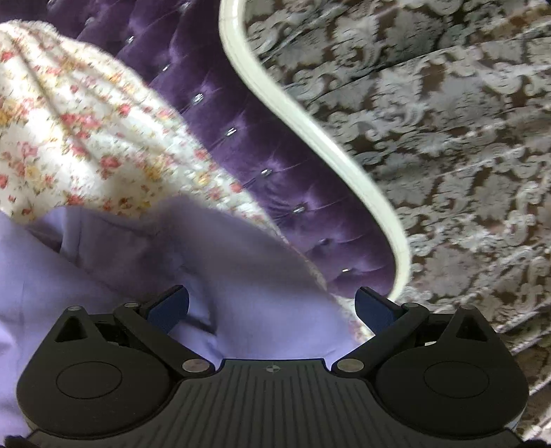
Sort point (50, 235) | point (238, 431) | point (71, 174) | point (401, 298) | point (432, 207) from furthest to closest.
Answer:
point (401, 298) > point (432, 207) > point (71, 174) > point (50, 235) > point (238, 431)

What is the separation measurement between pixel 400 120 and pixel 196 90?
1.163 ft

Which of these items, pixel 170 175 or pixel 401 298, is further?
pixel 401 298

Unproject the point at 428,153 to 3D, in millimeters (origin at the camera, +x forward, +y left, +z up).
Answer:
(434, -301, 139)

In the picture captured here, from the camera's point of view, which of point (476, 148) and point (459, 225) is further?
point (459, 225)

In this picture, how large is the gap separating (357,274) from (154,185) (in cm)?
43.5

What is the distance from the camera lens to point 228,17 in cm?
34.5

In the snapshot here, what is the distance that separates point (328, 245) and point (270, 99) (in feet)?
0.966

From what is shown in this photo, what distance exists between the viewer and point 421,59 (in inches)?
12.11

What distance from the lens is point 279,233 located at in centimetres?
48.0

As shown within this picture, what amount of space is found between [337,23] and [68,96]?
411 millimetres

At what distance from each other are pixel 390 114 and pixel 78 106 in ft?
1.534

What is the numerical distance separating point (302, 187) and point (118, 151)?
1.003 ft

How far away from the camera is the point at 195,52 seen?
35.9 centimetres

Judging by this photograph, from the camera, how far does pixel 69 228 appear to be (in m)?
0.146

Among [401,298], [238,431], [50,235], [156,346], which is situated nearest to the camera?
[238,431]

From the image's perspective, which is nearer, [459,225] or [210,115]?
[210,115]

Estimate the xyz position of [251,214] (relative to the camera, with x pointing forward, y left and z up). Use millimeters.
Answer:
(433, 39, 16)

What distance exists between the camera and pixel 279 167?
444mm

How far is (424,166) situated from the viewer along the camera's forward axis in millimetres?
443

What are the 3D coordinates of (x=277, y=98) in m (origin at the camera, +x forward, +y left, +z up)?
(0.420, -0.003, 0.219)

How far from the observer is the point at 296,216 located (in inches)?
18.81

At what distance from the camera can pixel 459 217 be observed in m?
0.471
